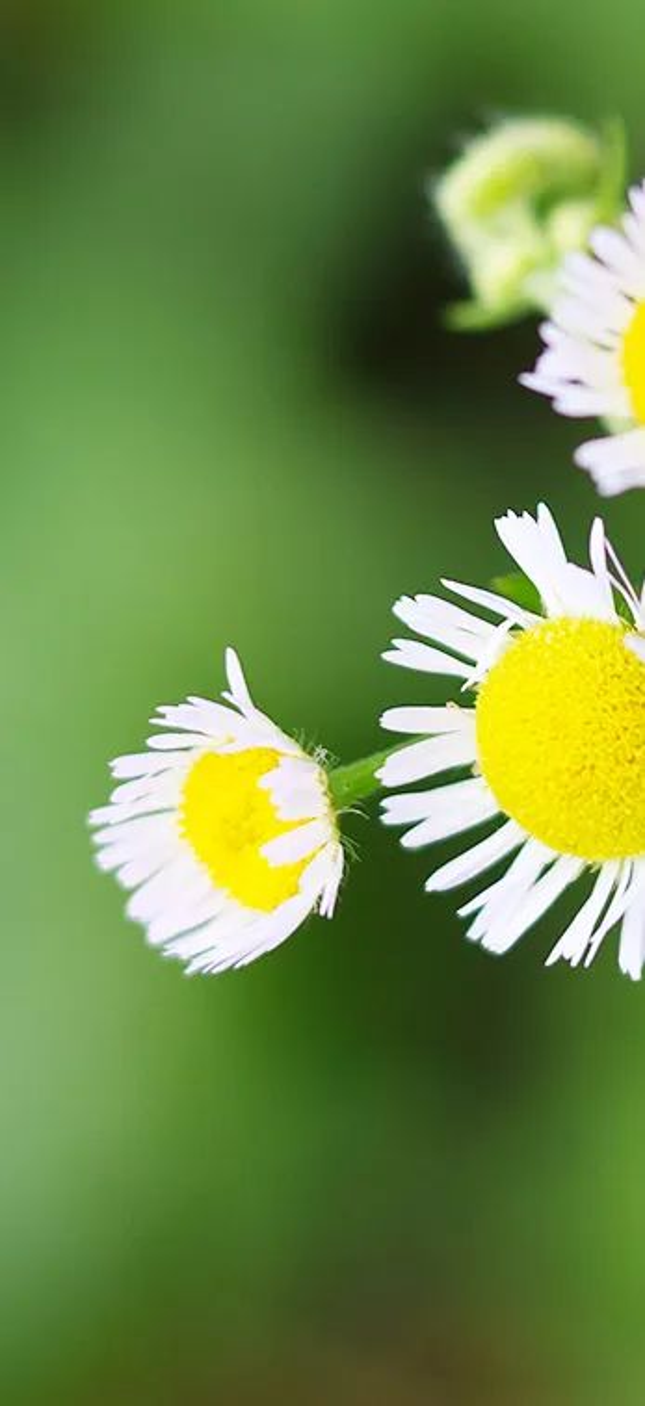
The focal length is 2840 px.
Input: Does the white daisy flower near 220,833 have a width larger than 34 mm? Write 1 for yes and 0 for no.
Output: 0
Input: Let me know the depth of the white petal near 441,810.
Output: 12.1 cm
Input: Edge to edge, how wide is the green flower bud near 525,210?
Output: 0.8 cm
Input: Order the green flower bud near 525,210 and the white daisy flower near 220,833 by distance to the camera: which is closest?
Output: the white daisy flower
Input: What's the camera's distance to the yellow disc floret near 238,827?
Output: 12.7 cm
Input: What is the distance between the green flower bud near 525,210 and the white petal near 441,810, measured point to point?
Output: 4.8 cm
